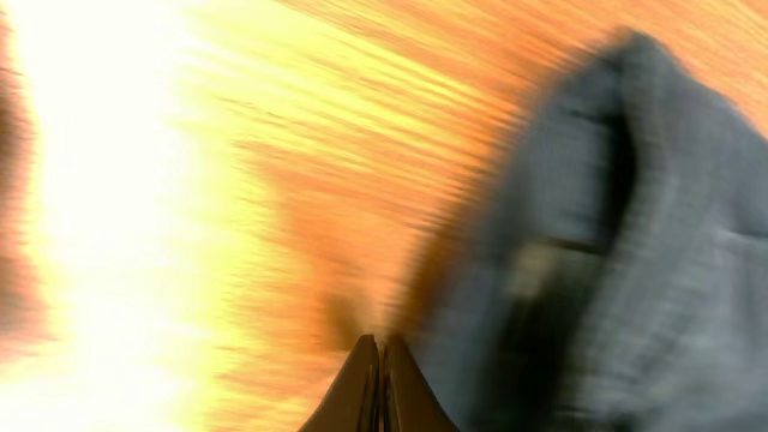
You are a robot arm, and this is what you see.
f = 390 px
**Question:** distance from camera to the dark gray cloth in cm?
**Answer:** It's about 12.4 centimetres away.

